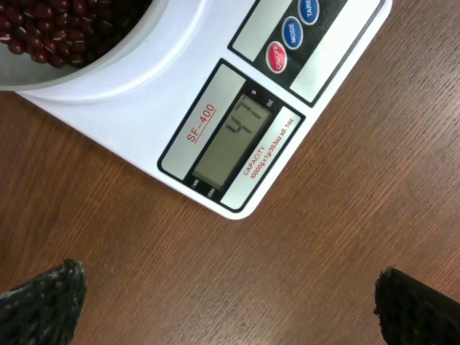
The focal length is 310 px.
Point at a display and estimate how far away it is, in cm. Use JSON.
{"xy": [249, 116], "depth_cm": 16.9}
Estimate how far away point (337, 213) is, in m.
0.200
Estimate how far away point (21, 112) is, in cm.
18.7
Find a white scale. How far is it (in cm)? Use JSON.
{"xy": [207, 103], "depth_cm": 16.5}
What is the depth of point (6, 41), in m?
0.136
